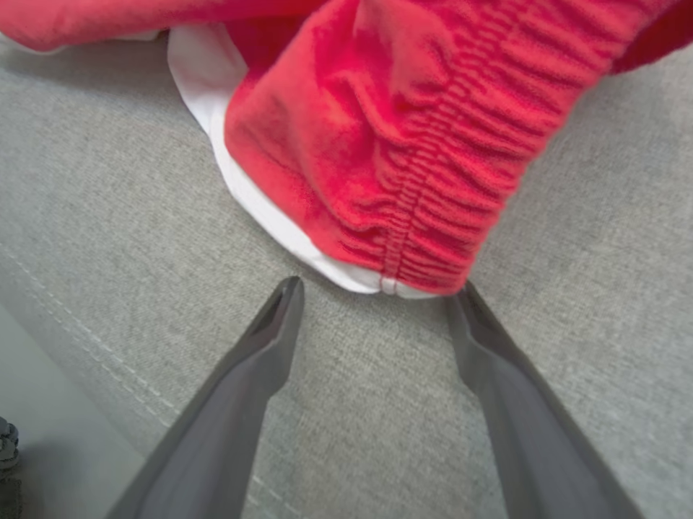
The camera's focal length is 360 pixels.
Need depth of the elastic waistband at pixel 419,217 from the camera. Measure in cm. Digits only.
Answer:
6.7
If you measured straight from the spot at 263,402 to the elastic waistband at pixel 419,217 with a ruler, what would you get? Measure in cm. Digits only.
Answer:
5.0
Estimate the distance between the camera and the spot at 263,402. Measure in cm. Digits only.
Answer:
7.6
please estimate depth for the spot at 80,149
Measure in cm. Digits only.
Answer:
14.9
